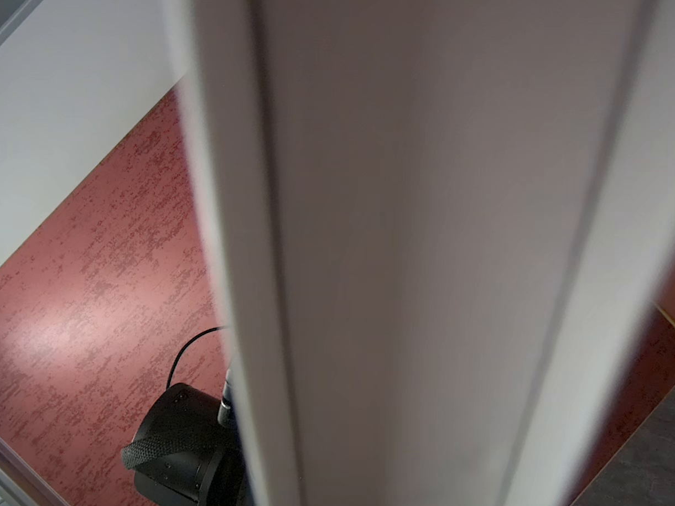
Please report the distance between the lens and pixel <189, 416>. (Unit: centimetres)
approximately 26.8 centimetres
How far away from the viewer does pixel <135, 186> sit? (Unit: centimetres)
approximately 69.1 centimetres
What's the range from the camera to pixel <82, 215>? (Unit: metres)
approximately 0.697 metres
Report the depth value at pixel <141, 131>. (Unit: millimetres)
approximately 691 millimetres
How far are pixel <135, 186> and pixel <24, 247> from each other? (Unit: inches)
approximately 8.3 inches
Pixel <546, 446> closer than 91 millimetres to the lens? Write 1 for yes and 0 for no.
1
